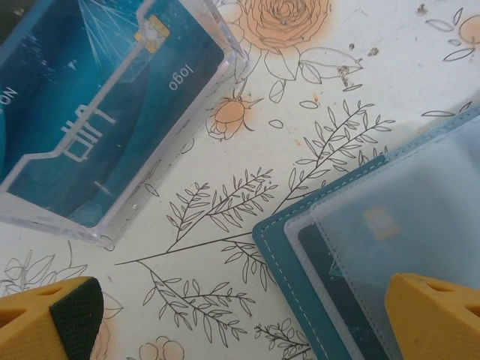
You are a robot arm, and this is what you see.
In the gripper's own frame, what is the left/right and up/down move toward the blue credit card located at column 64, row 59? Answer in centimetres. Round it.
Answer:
6 centimetres left, 7 centimetres up
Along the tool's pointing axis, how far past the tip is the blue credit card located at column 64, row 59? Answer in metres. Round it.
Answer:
0.03 metres
